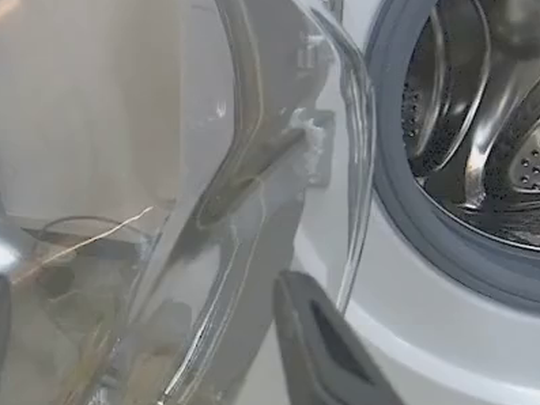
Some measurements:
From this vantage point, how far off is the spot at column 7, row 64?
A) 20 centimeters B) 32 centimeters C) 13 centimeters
A
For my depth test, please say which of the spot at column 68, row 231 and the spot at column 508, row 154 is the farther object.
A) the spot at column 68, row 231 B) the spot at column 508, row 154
B
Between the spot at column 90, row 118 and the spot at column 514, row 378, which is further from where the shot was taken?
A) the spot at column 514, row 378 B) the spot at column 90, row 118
A
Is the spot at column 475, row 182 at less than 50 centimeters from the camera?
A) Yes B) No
B
